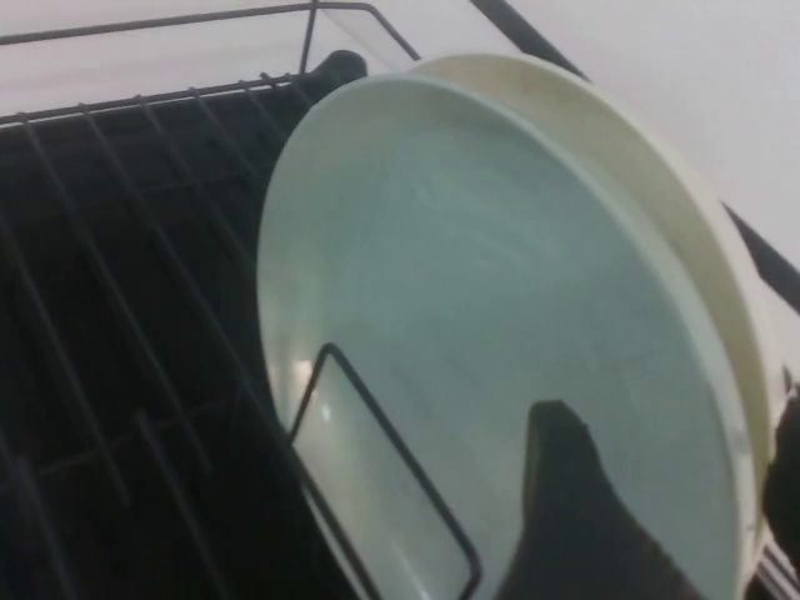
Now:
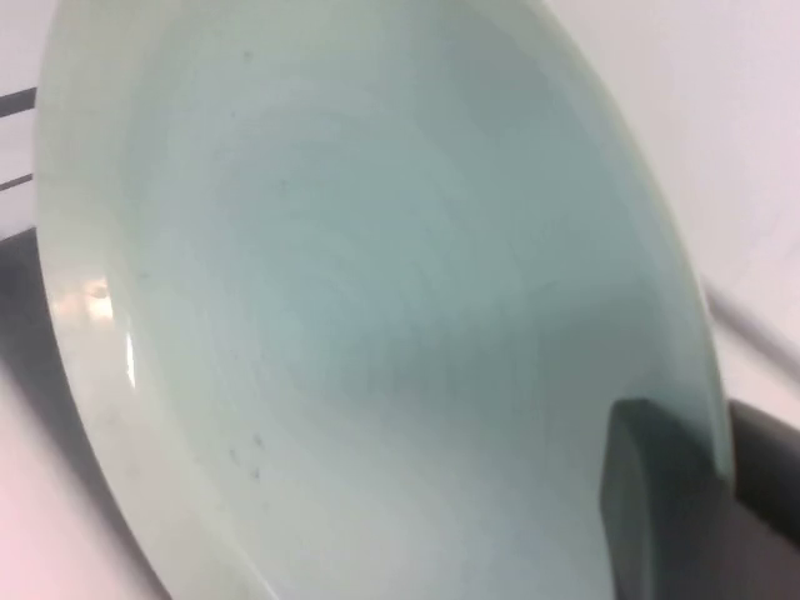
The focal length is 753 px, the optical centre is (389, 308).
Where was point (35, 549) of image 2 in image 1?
out of view
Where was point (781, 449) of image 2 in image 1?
on the gripper
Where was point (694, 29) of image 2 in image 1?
out of view
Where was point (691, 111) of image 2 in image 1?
out of view
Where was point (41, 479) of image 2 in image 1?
out of view
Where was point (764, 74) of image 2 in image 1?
out of view
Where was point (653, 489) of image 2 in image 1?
on the gripper
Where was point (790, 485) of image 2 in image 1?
on the gripper
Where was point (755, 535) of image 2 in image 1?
on the gripper
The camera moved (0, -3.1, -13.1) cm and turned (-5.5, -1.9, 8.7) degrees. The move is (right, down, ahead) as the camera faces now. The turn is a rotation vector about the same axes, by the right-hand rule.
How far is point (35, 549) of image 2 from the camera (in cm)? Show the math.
Same point in image 1: out of view, so can't triangulate
Depth by eye ≈ 41.0 cm
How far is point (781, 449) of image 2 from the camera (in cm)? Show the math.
Same point in image 1: it moves with the camera, so can't triangulate
Depth by eye ≈ 9.2 cm
